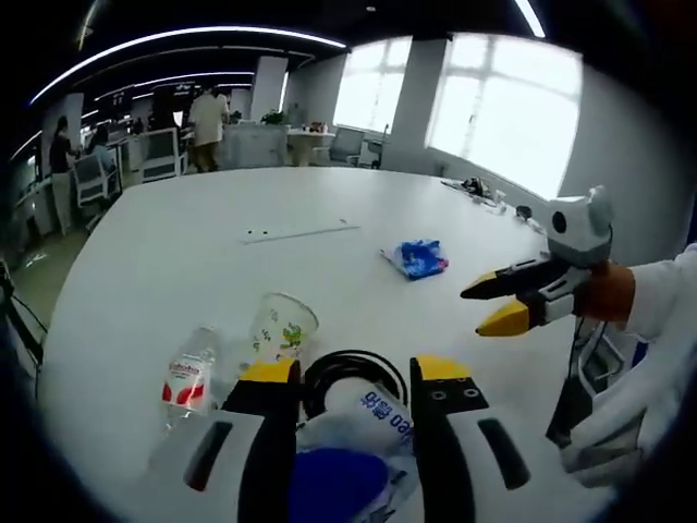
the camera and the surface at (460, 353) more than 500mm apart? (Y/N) N.
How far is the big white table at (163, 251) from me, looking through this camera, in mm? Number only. 328
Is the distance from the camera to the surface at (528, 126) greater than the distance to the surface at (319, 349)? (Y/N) Y.
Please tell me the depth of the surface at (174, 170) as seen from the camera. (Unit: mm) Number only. 1613
